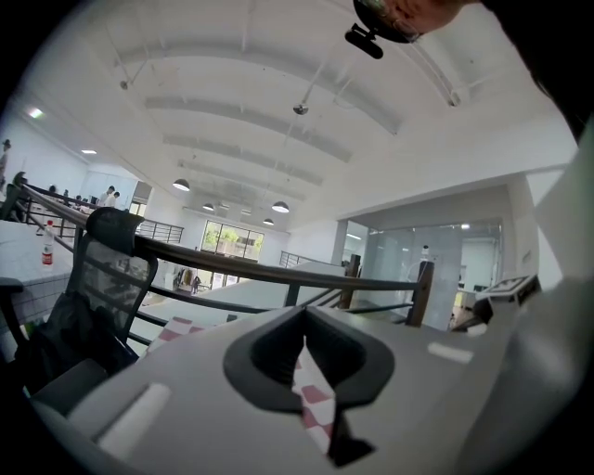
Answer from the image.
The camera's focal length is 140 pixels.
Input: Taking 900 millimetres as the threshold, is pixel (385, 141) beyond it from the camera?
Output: Yes.
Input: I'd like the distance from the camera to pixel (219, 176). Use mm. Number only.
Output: 4282
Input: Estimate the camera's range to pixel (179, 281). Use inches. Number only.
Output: 179.8
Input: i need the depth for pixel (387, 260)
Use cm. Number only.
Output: 389.1
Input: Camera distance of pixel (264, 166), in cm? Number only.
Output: 383.9
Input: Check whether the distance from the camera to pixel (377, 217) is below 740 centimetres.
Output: Yes.
